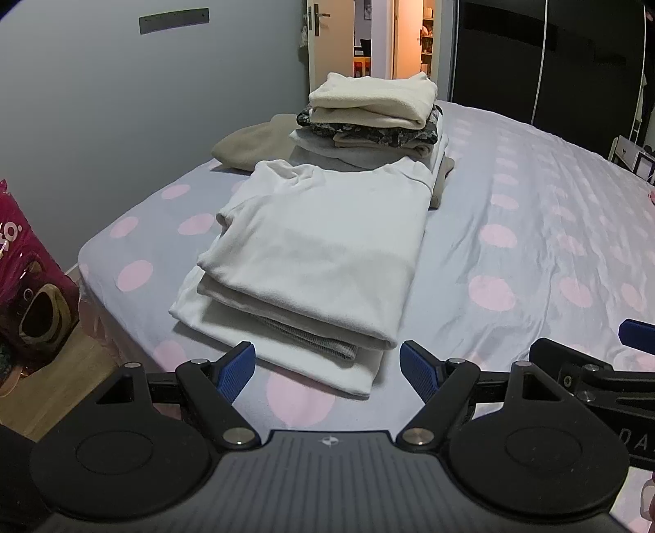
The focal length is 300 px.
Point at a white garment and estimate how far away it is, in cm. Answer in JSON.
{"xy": [317, 250], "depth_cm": 31.3}
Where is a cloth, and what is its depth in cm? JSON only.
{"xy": [376, 102], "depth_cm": 41.1}
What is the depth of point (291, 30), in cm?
160.3
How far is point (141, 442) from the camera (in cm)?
4.9
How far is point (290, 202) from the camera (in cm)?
35.7
